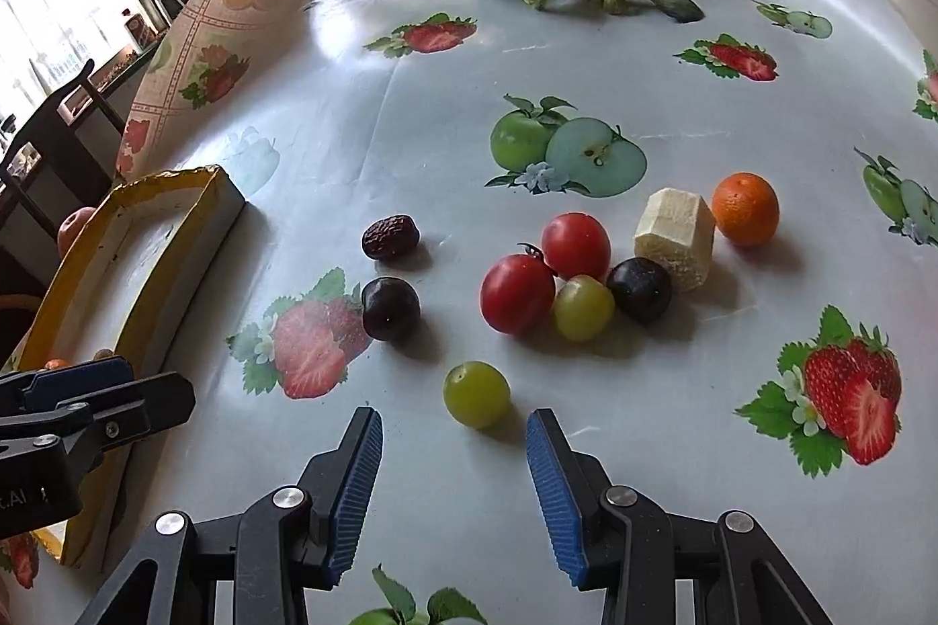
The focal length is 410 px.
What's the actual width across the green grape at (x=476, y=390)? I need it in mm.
23 millimeters
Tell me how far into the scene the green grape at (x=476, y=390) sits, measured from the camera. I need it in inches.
6 inches
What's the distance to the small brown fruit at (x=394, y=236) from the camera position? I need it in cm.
20 centimeters
